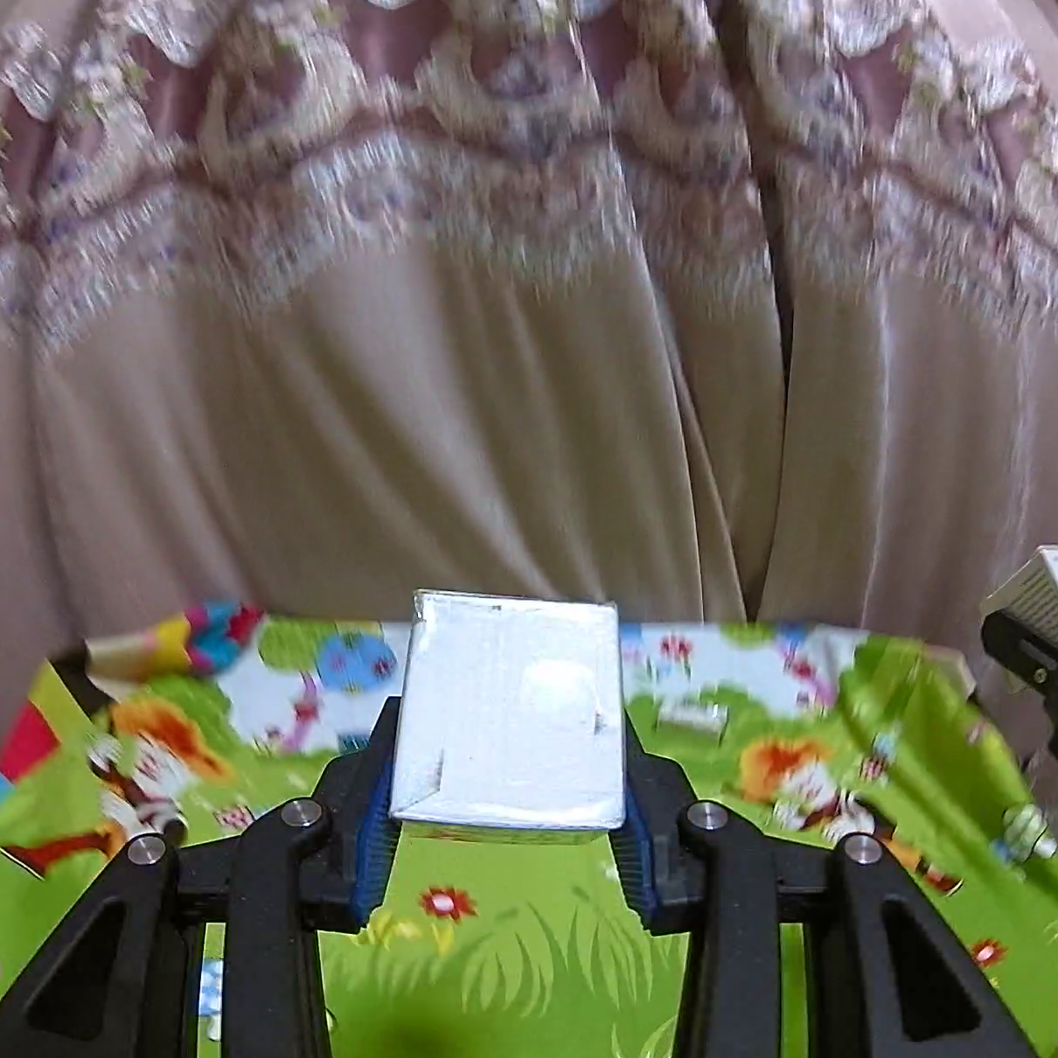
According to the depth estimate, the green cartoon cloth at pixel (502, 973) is twenty-six centimetres from the camera.
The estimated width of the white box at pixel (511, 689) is four centimetres.
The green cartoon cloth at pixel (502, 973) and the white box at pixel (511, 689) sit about twenty-eight centimetres from each other.
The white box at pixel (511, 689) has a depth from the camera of ten centimetres.
